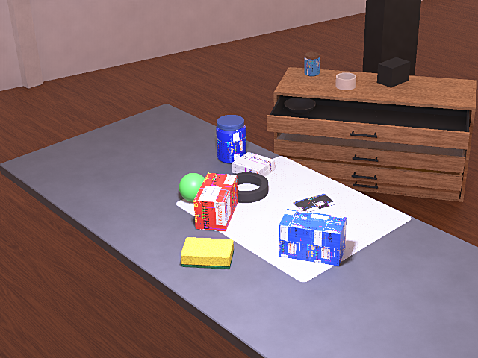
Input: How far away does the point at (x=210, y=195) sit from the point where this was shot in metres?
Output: 1.64 m.
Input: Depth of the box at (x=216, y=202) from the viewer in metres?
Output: Maybe 1.61 m.
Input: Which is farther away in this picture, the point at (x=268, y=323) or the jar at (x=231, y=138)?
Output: The farther one is the jar at (x=231, y=138).
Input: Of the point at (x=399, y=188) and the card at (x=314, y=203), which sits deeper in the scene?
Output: It's the point at (x=399, y=188).
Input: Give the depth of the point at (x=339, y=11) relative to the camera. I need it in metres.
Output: 5.81 m from the camera.
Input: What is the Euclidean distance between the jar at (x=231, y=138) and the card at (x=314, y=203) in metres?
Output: The distance is about 0.29 m.
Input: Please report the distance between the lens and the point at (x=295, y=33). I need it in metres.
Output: Its depth is about 5.55 m.
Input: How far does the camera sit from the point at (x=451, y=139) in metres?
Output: 3.05 m or so.
